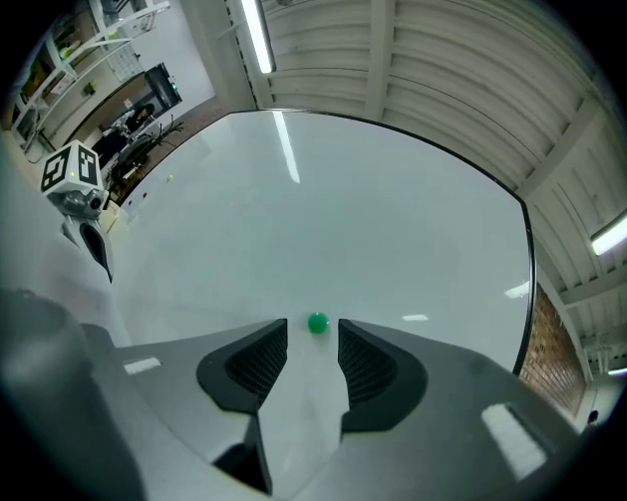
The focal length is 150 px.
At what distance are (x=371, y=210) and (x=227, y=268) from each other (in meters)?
0.18

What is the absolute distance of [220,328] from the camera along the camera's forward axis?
128 millimetres

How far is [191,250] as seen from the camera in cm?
17.4

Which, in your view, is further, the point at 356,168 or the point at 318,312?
the point at 356,168

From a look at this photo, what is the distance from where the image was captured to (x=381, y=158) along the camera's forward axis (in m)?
0.21

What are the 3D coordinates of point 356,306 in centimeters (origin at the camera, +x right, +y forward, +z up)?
(3.7, 12.5, -4.9)

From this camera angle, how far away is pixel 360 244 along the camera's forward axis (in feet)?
0.49

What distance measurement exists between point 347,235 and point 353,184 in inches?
3.21

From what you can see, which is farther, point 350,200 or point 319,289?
point 350,200

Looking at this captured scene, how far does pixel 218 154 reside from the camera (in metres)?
0.29

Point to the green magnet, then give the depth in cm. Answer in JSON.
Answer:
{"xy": [316, 323], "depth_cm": 12.2}

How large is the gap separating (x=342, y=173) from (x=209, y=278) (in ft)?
0.73

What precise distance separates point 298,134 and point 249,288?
31.6 centimetres

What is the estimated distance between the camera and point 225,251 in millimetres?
166

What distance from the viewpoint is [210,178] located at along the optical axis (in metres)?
0.24

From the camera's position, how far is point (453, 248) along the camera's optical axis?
13.4cm

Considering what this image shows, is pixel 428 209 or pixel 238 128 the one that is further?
pixel 238 128

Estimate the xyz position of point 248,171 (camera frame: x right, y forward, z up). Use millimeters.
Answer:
(-113, 232, 137)
